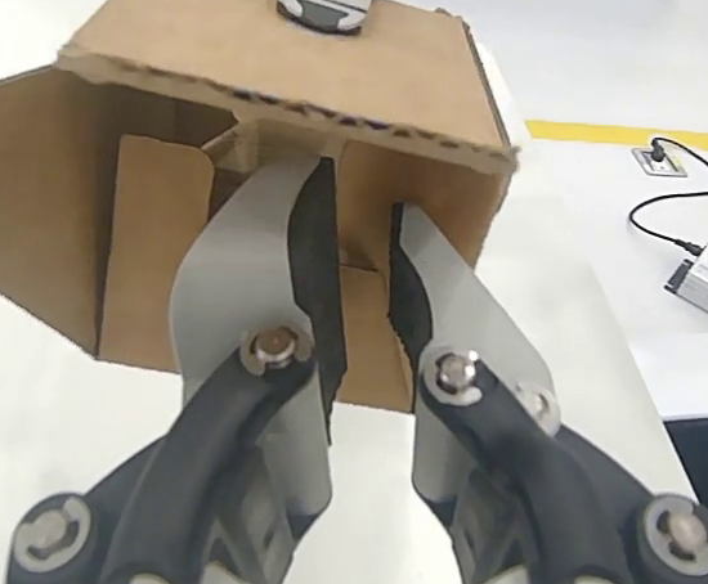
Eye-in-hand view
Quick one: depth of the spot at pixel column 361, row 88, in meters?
Approximately 0.110 m.
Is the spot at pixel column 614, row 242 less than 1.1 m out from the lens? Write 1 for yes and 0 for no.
0
